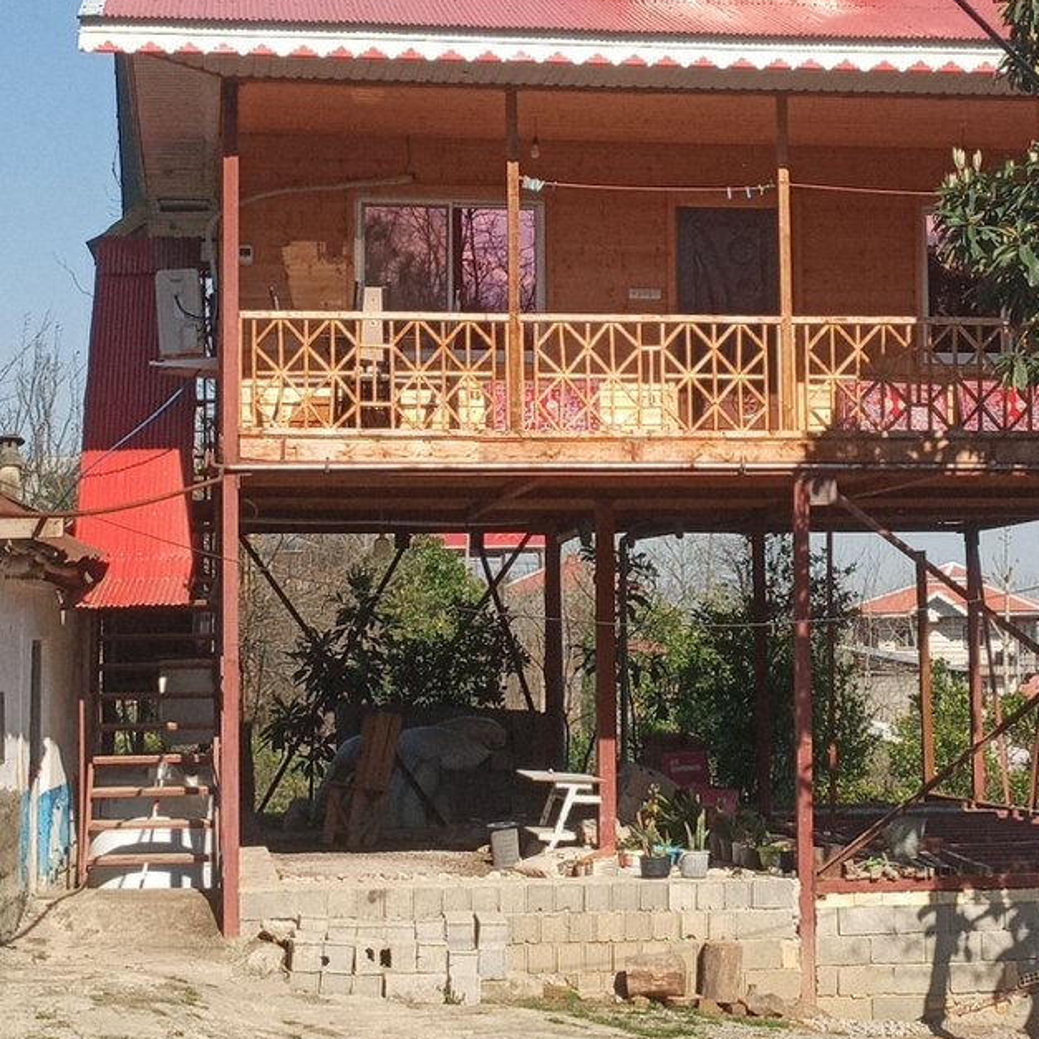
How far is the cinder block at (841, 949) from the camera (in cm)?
1402.3
